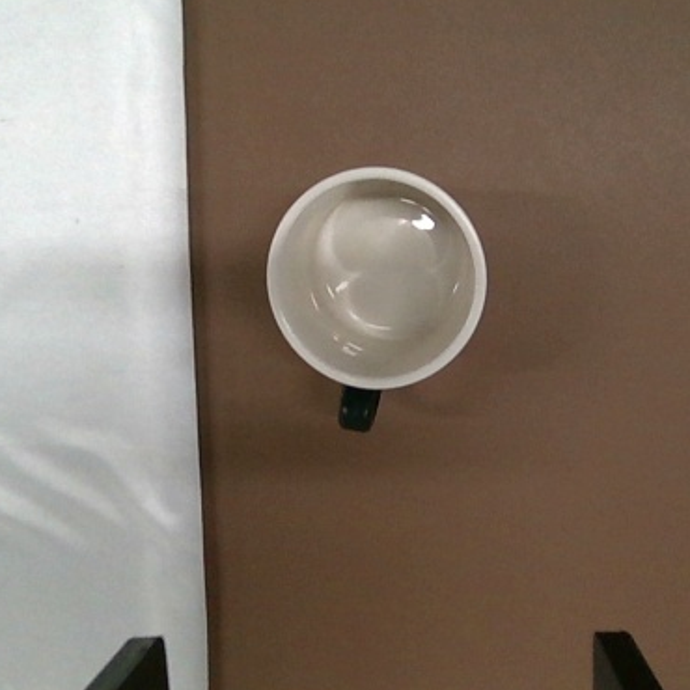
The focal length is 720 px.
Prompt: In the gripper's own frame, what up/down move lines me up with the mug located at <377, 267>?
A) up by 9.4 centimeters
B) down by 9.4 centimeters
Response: A

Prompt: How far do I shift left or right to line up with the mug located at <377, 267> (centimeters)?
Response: left by 1.5 centimeters

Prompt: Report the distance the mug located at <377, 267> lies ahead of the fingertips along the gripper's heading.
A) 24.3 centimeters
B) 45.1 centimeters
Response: A

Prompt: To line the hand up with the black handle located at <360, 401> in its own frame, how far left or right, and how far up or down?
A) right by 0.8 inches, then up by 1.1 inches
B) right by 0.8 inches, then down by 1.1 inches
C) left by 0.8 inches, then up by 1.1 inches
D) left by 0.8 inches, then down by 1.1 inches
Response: C

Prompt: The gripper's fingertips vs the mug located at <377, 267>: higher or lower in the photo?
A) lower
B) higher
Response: A

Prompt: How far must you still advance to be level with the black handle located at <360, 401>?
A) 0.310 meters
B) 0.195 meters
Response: B

